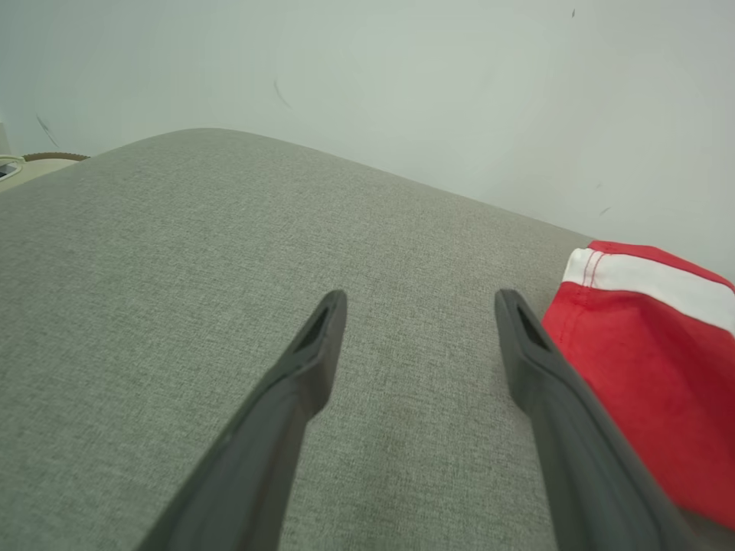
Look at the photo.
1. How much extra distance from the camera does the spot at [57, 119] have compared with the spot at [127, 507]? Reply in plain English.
Subtracting the depth of the spot at [127, 507] from that of the spot at [57, 119] gives 0.54 metres.
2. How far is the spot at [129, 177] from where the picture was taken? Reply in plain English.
In camera coordinates, the spot at [129, 177] has a depth of 0.32 metres.
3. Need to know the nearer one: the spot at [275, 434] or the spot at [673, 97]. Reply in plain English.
Between the spot at [673, 97] and the spot at [275, 434], the nearer to the camera turns out to be the spot at [275, 434].
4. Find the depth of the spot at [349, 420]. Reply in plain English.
From the lens, the spot at [349, 420] is about 0.18 metres away.
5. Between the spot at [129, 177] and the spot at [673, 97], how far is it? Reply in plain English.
A straight line from the spot at [673, 97] to the spot at [129, 177] would be 0.66 metres long.
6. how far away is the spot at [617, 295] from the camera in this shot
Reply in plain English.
From the viewpoint of this photo, the spot at [617, 295] is 0.19 metres away.
